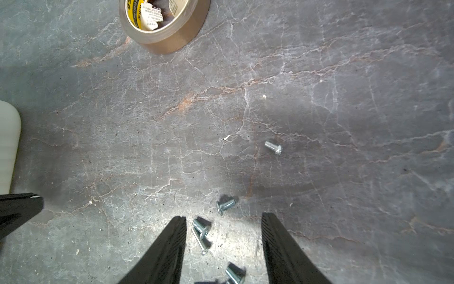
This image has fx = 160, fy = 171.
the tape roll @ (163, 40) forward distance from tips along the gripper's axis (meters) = 0.117
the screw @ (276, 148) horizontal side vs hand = right
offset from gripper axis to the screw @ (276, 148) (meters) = 0.042 right, 0.023 up
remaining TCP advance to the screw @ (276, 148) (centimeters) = 4.9
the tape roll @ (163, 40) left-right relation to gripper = left
